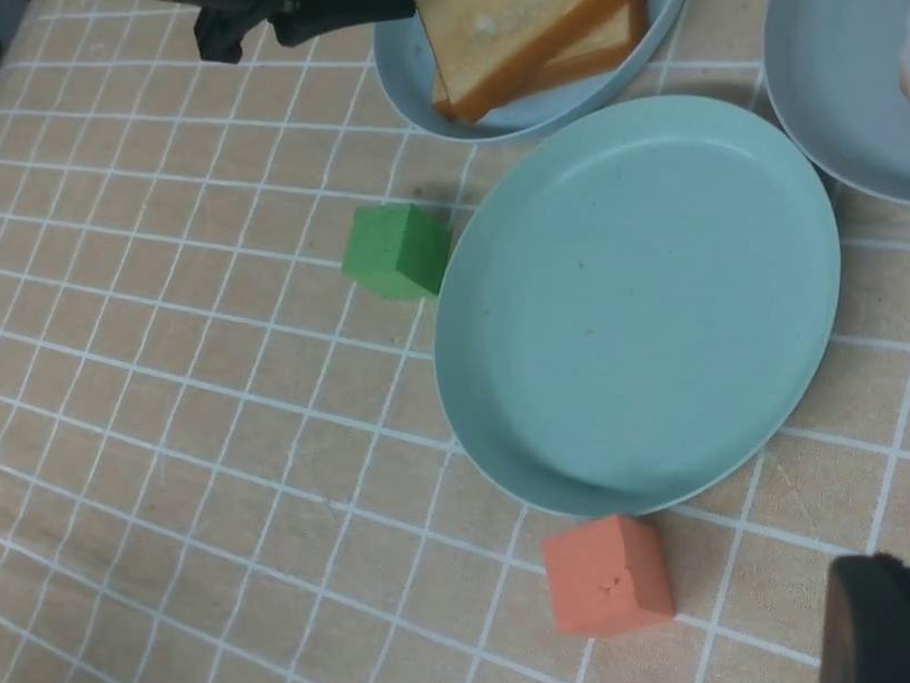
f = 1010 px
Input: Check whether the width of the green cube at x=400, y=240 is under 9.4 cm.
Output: Yes.
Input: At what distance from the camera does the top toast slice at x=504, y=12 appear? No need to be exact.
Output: 48 cm.
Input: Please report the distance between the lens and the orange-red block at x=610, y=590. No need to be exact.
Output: 37 cm.
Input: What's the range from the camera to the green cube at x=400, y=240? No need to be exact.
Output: 47 cm.
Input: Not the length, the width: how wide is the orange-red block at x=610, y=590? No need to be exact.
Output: 4 cm.
